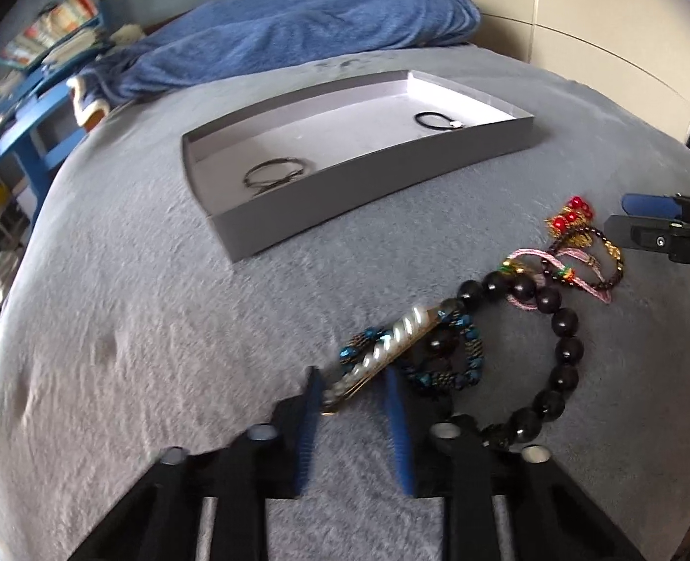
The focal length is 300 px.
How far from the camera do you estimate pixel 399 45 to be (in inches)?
29.54

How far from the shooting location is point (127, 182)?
282 mm

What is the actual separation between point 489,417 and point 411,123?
27.7cm

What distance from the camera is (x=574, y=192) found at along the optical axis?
7.70 inches

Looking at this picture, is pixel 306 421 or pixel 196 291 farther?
pixel 196 291

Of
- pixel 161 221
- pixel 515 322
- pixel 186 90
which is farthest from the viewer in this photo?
pixel 186 90

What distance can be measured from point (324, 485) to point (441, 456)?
0.173 ft

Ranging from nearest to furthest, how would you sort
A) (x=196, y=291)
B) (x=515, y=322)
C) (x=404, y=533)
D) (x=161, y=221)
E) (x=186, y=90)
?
(x=404, y=533) → (x=515, y=322) → (x=196, y=291) → (x=161, y=221) → (x=186, y=90)

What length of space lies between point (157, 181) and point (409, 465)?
0.333 metres

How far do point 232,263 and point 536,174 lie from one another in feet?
0.814

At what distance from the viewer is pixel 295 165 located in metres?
0.237

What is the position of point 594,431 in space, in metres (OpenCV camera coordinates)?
(0.109, 0.064, 0.085)

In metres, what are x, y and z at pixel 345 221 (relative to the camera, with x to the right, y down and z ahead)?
(0.000, -0.037, 0.185)

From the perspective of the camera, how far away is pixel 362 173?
0.172 metres

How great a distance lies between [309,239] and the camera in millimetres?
177

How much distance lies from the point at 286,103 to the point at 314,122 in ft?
0.132

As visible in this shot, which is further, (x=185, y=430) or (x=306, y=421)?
(x=185, y=430)

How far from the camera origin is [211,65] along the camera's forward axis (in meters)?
0.671

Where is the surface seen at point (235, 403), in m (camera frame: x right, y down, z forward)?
(-0.048, 0.052, 0.117)

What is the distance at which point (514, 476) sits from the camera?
0.177ft

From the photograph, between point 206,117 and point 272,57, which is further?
point 272,57

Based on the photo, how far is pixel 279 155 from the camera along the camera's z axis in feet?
0.831

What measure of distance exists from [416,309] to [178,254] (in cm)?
16.0
